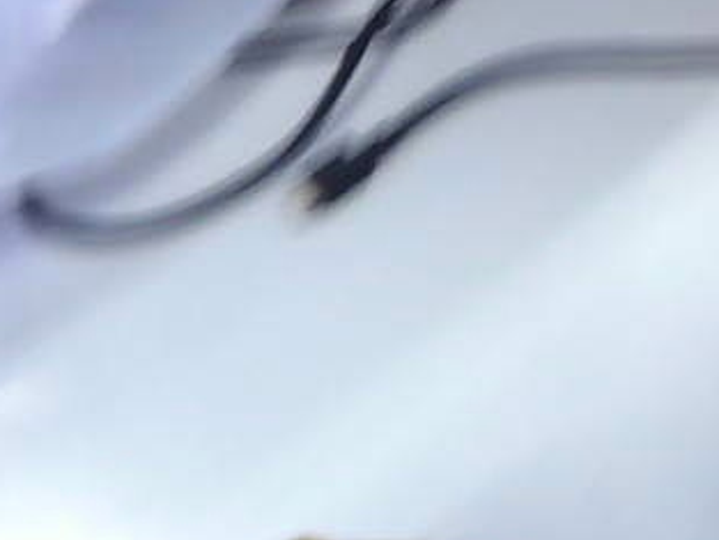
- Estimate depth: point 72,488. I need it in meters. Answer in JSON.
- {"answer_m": 0.236}
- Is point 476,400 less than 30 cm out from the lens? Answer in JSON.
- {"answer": true}
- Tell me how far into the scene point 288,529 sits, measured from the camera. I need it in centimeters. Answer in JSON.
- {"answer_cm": 21.6}
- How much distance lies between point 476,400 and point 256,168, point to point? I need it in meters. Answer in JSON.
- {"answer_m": 0.095}
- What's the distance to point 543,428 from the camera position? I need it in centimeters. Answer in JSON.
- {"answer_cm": 21.6}
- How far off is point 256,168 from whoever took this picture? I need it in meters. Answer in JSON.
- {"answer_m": 0.283}
